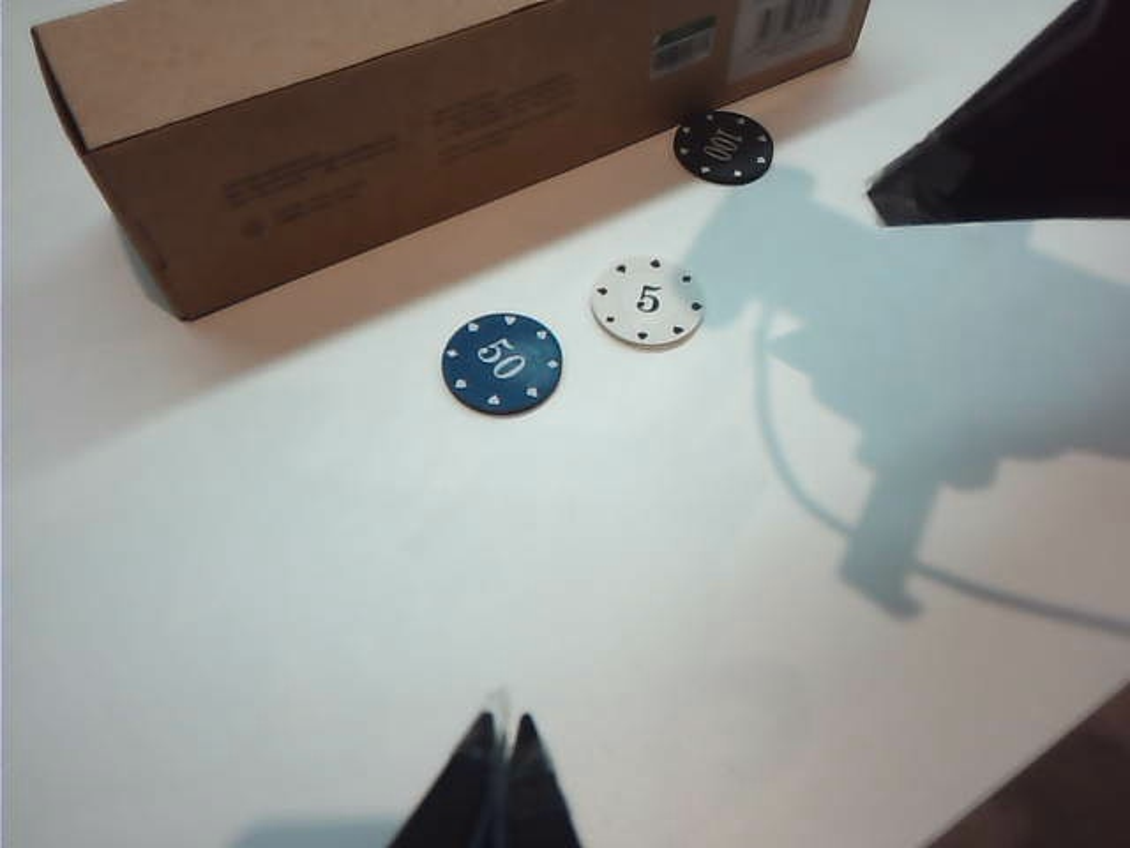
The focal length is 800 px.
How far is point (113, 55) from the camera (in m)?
0.225
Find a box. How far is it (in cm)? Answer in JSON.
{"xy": [265, 140], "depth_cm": 22.8}
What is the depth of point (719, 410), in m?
0.250
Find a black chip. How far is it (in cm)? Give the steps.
Pixel: (724, 149)
Edges: (675, 148), (772, 148)
Size in the image = 772 - 675 = 97 px
True size ≈ 3.8 cm
Depth = focal length × true size / size in the image = 800 × 3.8 / 97 = 31.3 cm
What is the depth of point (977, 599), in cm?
22.1
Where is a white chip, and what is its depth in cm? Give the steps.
Pixel: (648, 301)
Edges: (590, 302), (703, 302)
Size in the image = 703 - 590 = 113 px
True size ≈ 3.8 cm
Depth = focal length × true size / size in the image = 800 × 3.8 / 113 = 26.9 cm
